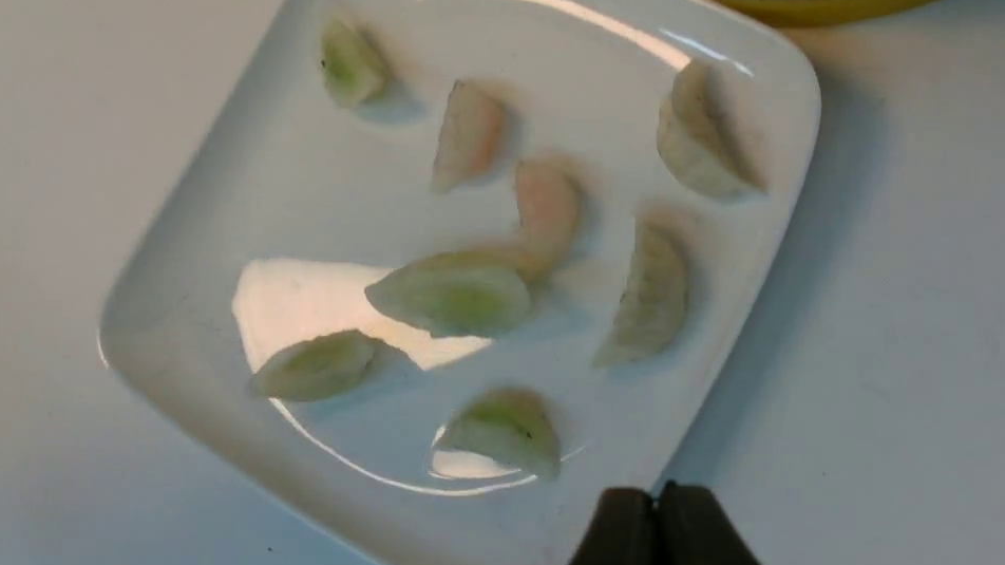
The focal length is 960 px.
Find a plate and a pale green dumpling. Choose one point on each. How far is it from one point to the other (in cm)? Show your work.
Plate: at (304, 210), depth ≈ 39.7 cm
Pale green dumpling: at (501, 429), depth ≈ 34.2 cm
Gap in the image plane ≈ 12.2 cm
Depth gap = 39.7 − 34.2 = 5.5 cm
Total distance = √(gap in the image plane² + depth gap²) = √(12.2² + 5.5²) = 13.4 cm
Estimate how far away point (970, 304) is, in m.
0.330
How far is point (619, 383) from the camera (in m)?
0.347
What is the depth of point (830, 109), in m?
0.358
